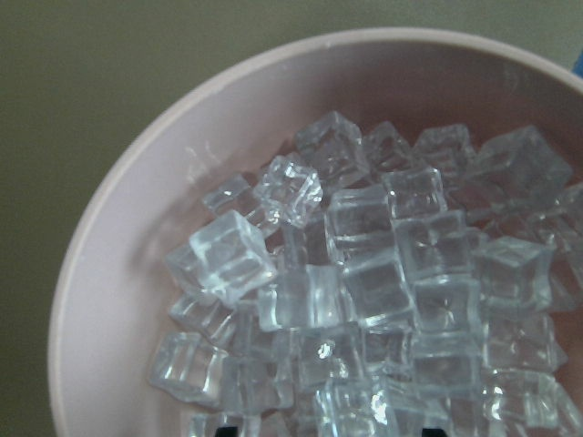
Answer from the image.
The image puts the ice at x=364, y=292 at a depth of 15.5 cm.
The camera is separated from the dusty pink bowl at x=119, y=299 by 15.2 cm.
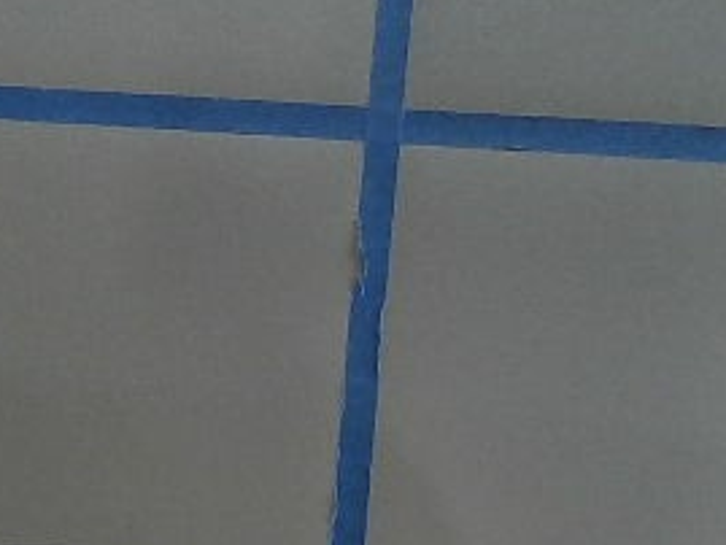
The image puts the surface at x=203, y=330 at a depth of 36.1 cm.
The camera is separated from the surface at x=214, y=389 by 36.0 cm.
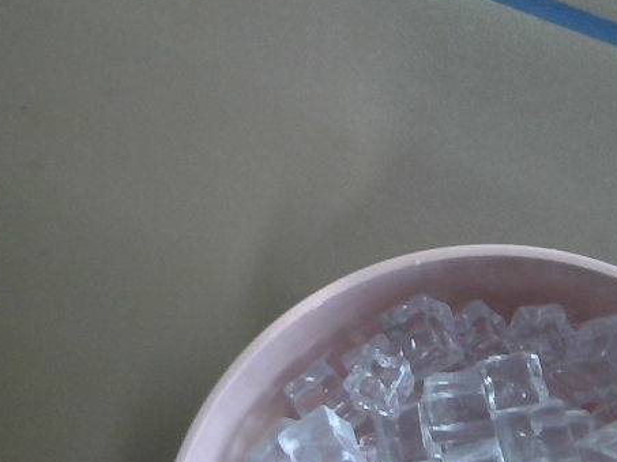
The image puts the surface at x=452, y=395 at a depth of 22.5 cm.
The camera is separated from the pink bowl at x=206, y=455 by 20.3 cm.
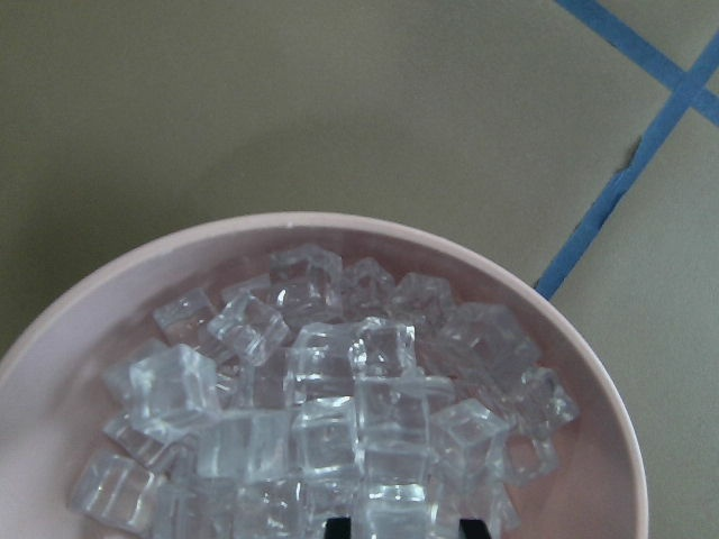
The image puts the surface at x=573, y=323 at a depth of 24.7 cm.
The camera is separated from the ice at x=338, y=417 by 18.0 cm.
